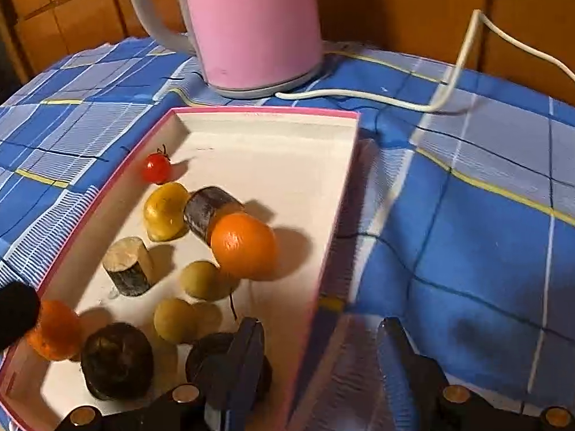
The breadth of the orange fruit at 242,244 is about 0.040 m.
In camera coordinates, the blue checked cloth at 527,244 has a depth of 0.228 m.
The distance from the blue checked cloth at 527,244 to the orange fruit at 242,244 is 0.198 m.
